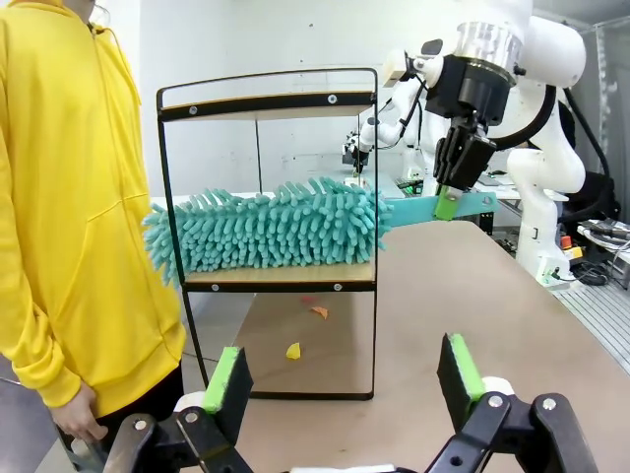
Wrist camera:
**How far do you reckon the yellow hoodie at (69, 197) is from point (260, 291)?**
28.8 cm

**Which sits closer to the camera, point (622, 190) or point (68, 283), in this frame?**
point (68, 283)

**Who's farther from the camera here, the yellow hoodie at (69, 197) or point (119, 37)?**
point (119, 37)

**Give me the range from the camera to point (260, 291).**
35.8 cm

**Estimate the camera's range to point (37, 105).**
29.6 cm

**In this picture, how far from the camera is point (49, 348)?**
35.0 cm

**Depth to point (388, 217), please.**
35.2 cm

